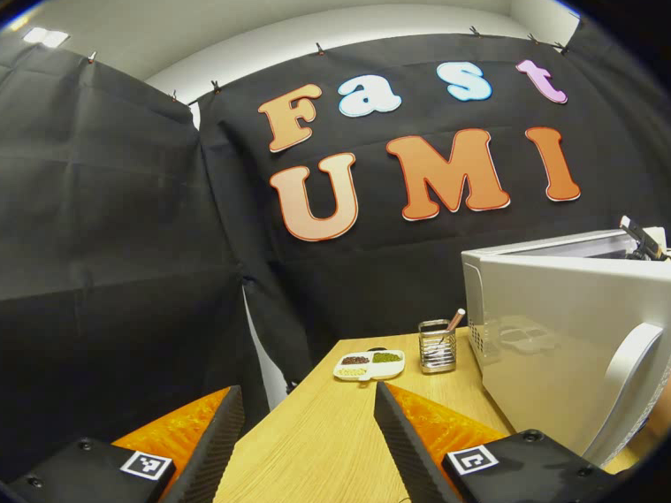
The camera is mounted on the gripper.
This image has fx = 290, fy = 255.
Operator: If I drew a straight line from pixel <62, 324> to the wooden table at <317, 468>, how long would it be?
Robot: Roughly 22.5in in a straight line.
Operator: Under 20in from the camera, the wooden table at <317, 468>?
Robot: yes
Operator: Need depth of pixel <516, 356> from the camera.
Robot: 11.7in or so.
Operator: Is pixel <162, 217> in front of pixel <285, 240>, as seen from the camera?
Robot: yes
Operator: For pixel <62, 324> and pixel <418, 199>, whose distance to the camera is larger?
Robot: Pixel <418, 199>, it's more distant.
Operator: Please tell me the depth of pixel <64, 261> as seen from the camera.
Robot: Somewhere near 15.8in.
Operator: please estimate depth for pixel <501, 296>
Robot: Approximately 13.8in.
